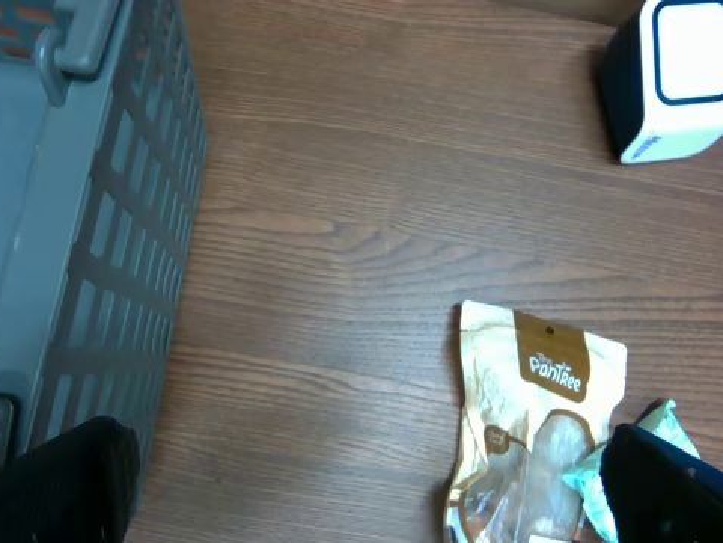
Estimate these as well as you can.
The distance from the gripper fingertips to the grey basket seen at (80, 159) is what? No need to be exact. Spell it out. Twelve centimetres.
